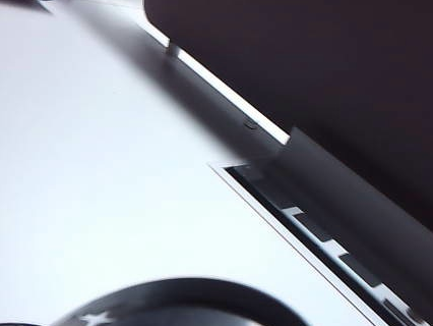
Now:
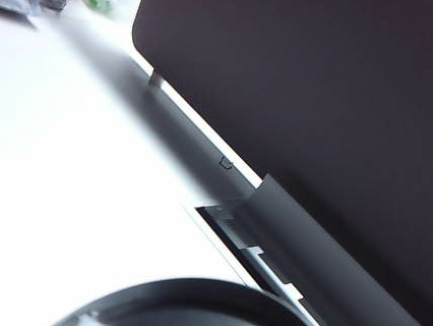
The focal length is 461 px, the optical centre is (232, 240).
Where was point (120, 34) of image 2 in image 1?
[133, 9]
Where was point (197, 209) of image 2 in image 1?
[226, 169]
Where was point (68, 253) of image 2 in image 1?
[105, 217]
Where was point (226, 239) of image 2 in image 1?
[259, 197]
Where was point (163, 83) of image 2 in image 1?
[180, 52]
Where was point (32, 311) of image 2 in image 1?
[76, 272]
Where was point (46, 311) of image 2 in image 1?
[89, 271]
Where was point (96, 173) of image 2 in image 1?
[123, 143]
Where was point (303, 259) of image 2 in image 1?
[340, 210]
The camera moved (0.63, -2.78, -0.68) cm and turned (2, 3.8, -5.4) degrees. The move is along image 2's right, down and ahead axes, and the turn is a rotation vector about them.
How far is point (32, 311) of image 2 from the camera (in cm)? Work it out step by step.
Match in image 1: (76, 272)
Lens distortion: small
With the camera's turn undone = (76, 272) rotated by (-2, -3.8, 5.4) degrees = (38, 272)
Parallax in y = 272 - 311 = -39 px
Pixels from centre = 272 - 240 = 32 px
Depth = (focal length · move down - pixels from centre · move ahead) / parallax = (461 · (-2.78) - 32 · (-0.68)) / (-39) = (-1281.58 - (-21.76)) / (-39) = -1259.82 / (-39) = 32.3 cm
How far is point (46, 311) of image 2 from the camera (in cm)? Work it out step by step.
Match in image 1: (89, 271)
Lens distortion: small
With the camera's turn undone = (89, 271) rotated by (-2, -3.8, 5.4) degrees = (51, 273)
Parallax in y = 273 - 311 = -38 px
Pixels from centre = 273 - 240 = 33 px
Depth = (focal length · move down - pixels from centre · move ahead) / parallax = (461 · (-2.78) - 33 · (-0.68)) / (-38) = (-1281.58 - (-22.44)) / (-38) = -1259.14 / (-38) = 33.1 cm
